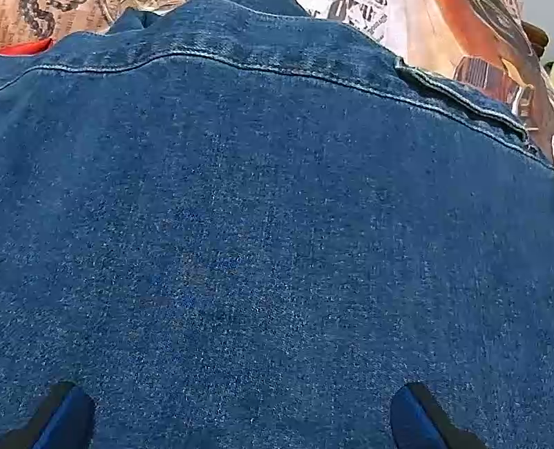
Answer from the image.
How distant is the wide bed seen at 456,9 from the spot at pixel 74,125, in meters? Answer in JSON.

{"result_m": 0.43}

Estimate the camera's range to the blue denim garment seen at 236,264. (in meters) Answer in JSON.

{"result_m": 0.13}

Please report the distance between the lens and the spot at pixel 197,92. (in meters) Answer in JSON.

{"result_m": 0.16}

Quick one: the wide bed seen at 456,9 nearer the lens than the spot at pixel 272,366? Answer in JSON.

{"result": false}

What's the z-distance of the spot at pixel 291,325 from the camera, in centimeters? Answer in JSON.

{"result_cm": 12}

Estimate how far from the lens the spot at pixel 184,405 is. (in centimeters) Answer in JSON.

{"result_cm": 10}

